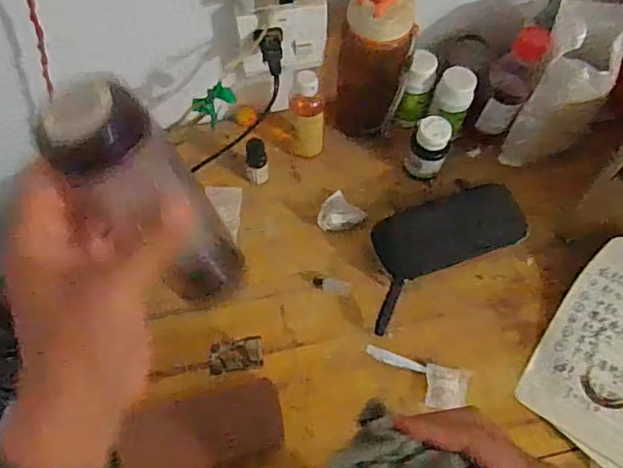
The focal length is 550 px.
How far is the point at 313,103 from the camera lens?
1.871 ft

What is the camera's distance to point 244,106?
646mm

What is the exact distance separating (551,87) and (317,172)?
0.262 meters

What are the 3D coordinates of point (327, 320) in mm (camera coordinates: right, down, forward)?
(16, 88, 555)

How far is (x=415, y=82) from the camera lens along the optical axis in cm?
59.0

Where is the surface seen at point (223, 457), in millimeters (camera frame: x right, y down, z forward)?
(-80, 203, 499)

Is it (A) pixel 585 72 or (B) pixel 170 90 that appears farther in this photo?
(B) pixel 170 90

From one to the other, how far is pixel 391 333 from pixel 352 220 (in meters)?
0.124

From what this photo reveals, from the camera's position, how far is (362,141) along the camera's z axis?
64.2cm

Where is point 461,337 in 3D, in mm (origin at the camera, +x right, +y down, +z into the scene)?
(154, 106, 561)

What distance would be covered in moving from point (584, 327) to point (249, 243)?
1.155 ft

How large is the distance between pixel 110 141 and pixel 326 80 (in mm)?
376

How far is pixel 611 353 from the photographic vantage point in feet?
1.765

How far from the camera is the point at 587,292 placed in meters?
0.558

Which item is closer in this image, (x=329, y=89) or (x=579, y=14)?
(x=579, y=14)

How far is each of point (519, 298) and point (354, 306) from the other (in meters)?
0.176

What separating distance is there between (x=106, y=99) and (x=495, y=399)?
44.4 cm

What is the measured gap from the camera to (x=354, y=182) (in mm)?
642

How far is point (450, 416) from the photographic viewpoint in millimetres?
346

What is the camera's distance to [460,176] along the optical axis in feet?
2.119
